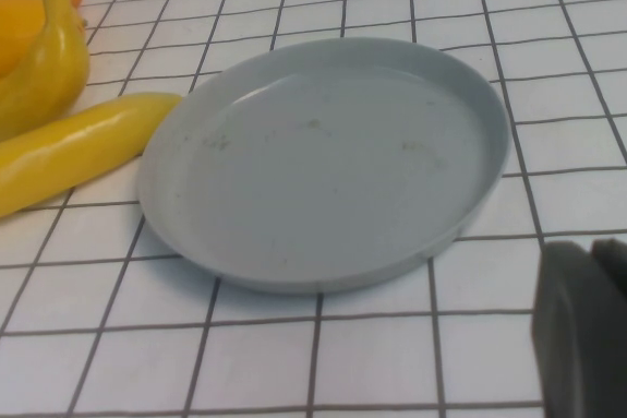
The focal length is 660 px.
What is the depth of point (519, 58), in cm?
41.0
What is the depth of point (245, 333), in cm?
28.3
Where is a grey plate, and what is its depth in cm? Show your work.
Position in the image: (322, 163)
Endpoints: (137, 180), (507, 152)
Size in the image = sqrt((507 - 137)^2 + (180 - 152)^2) = 371 px
Real size ≈ 18.9 cm
Distance = focal length * real size / size in the image = 660 * 18.9 / 371 = 33.6 cm
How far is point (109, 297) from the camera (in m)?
0.312
